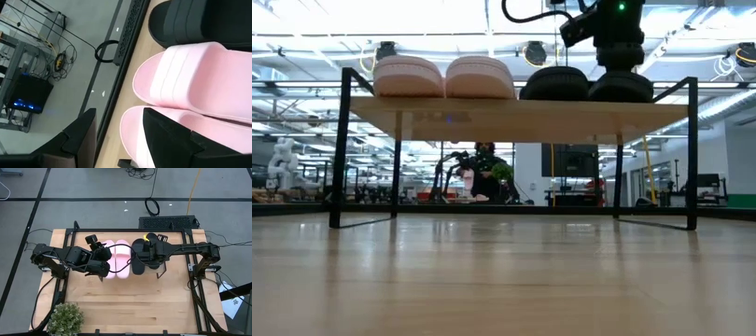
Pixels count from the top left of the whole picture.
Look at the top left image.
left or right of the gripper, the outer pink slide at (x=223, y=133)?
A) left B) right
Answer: B
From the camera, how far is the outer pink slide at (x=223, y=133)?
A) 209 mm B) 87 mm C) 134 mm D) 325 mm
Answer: A
